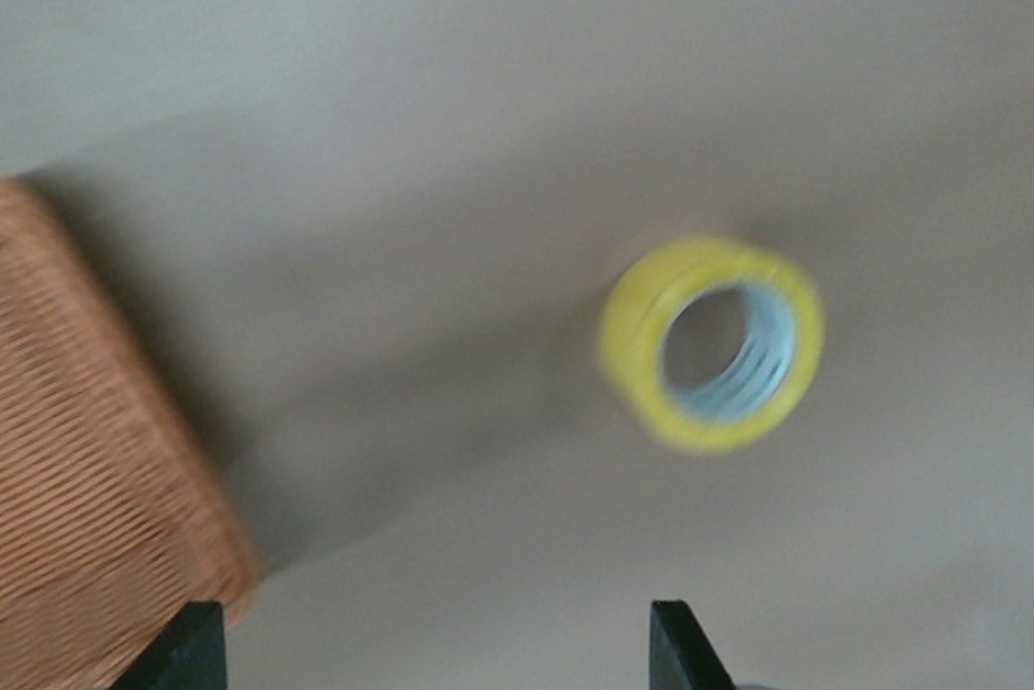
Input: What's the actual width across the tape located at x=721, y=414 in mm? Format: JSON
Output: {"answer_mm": 122}
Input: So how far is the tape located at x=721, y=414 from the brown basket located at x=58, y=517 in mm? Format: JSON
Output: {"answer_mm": 367}
